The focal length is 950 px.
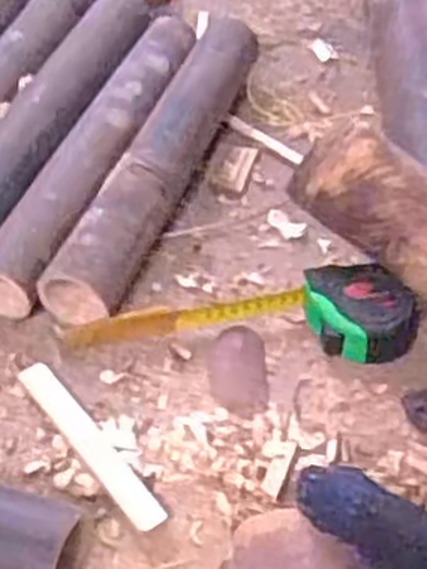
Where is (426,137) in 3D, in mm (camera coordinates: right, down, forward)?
(177, -122, 815)

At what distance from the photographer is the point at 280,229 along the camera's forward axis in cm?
83.2

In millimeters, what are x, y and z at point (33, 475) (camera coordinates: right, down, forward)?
(-125, 133, 649)

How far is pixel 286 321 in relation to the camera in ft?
2.475

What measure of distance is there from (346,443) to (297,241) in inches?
8.27

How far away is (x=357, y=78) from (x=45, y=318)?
44.1 centimetres

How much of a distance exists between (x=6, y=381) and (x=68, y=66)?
326 mm

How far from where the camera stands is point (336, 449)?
2.206 ft

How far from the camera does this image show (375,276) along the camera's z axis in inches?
28.64

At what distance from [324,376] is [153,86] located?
32.3 centimetres

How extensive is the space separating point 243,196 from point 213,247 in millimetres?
71

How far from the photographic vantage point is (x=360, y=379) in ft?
2.363

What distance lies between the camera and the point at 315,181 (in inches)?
28.45

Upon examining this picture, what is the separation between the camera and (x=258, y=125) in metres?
0.931

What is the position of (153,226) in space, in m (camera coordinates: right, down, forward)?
(-0.048, -0.045, 0.760)

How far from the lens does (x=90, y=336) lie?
0.728 m

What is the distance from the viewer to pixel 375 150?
0.720 meters

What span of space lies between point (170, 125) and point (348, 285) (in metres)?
0.221
